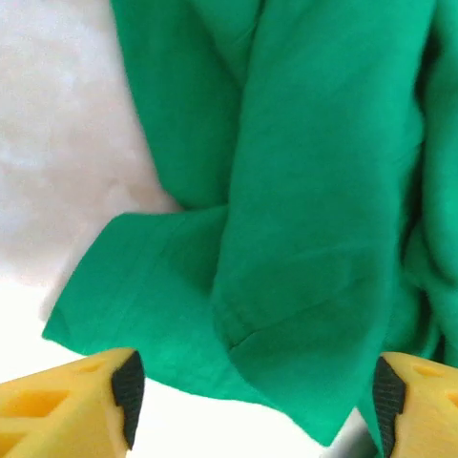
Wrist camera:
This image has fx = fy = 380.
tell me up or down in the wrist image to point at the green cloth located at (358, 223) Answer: Up
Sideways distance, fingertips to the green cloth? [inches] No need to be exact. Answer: 1 in to the right
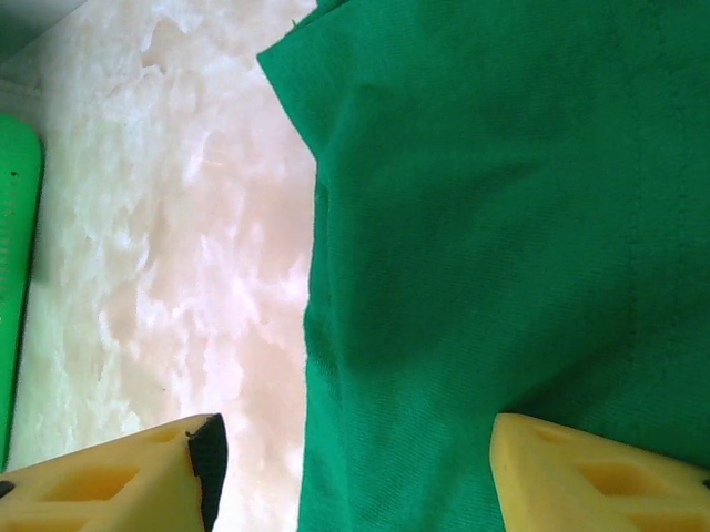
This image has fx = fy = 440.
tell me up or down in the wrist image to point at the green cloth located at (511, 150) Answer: Up
